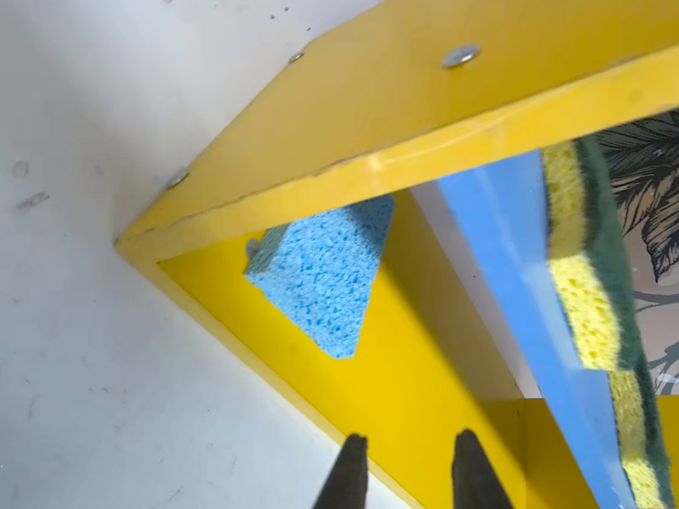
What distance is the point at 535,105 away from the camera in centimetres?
7.6

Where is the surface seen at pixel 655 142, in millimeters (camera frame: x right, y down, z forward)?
(369, -121, 407)

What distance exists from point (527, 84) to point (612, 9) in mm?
30

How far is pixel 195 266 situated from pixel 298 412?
98 mm

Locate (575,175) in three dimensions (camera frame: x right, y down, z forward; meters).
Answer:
(0.107, -0.033, 0.165)

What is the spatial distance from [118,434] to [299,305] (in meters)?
0.08

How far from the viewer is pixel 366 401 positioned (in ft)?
0.85

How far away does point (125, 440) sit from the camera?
16.7cm

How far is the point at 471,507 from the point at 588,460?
0.459 ft

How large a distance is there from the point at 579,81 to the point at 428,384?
28.2 cm

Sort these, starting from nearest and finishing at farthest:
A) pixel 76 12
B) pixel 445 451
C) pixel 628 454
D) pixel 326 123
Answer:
pixel 326 123
pixel 76 12
pixel 628 454
pixel 445 451

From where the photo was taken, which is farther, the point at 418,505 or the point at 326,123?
the point at 418,505

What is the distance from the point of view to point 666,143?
0.40 meters

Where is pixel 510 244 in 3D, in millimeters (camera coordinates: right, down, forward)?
(47, -3, 104)

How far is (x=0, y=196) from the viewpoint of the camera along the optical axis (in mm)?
148

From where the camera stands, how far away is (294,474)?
0.22 m

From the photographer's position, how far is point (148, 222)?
16.6cm

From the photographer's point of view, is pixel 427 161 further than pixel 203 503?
No

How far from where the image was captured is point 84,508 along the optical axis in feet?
0.51

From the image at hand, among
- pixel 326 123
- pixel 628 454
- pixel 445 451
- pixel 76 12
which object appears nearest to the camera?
pixel 326 123

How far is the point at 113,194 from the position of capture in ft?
0.57

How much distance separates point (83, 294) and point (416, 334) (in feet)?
0.73

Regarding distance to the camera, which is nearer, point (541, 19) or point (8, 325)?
point (541, 19)
